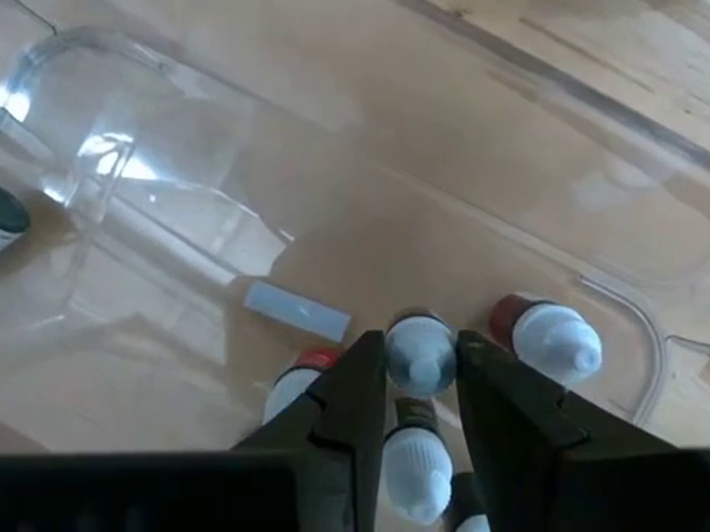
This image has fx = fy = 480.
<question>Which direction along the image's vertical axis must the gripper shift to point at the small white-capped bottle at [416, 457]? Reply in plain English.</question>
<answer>I'd say down.</answer>
